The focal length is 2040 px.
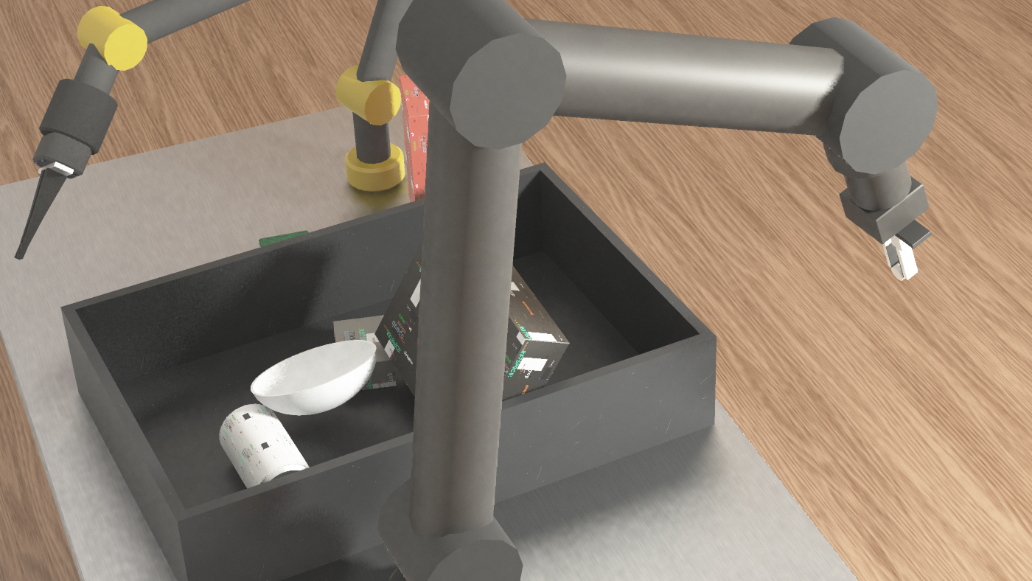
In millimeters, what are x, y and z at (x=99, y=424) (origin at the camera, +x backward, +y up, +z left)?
(-2240, -147, 456)

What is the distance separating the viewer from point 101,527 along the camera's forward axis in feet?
7.001

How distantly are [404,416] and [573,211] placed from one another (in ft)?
1.070

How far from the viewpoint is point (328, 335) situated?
7.827 feet

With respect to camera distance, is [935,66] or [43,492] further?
[935,66]

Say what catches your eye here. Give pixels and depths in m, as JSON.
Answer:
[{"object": "bowl", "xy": [315, 373], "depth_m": 2.264}]

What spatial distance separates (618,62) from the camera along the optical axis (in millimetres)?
1691

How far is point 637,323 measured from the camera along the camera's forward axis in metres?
2.312

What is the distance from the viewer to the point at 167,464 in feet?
7.242

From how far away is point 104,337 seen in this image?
2.284m

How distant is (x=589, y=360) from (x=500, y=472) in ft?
0.835

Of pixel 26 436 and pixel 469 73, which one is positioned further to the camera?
pixel 26 436

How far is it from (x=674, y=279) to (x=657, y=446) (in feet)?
4.429

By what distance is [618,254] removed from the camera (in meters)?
2.304

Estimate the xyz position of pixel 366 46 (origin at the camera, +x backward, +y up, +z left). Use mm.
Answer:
(-2564, 307, 187)

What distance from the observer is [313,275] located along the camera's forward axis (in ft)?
7.780

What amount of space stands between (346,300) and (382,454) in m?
0.415

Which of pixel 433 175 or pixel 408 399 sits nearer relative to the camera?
pixel 433 175
